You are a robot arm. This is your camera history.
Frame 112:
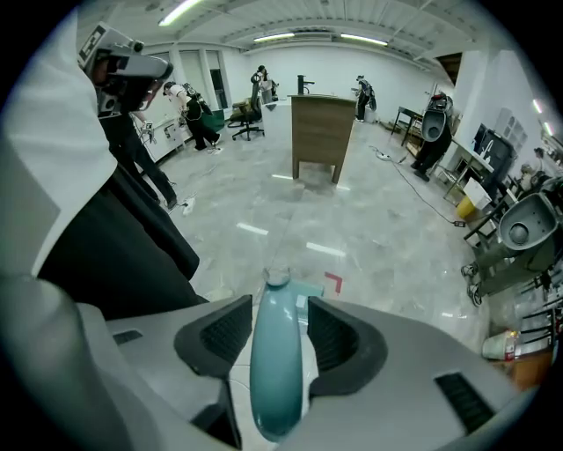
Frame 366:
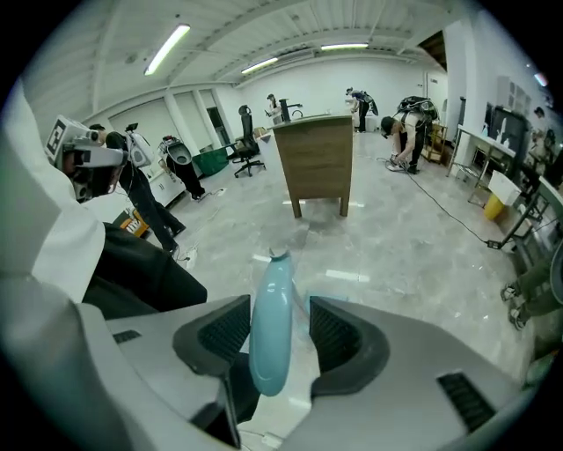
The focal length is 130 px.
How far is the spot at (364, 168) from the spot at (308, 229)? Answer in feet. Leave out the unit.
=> 5
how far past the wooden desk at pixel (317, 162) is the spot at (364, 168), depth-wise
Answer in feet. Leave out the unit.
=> 3
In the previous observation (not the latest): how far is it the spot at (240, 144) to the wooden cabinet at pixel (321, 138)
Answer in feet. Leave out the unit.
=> 6
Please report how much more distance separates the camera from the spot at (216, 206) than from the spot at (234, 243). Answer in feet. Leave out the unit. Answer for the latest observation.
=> 2
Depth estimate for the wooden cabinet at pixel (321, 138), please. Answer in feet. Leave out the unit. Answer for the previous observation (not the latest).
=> 3
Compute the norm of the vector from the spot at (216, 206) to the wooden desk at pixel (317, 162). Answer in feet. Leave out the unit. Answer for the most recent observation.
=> 5
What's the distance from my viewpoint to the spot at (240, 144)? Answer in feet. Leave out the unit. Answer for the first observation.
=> 7
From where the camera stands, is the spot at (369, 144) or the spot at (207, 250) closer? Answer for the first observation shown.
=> spot at (207, 250)
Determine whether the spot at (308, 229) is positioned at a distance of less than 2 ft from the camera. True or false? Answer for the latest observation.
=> False
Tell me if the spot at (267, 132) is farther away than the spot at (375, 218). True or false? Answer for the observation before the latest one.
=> True
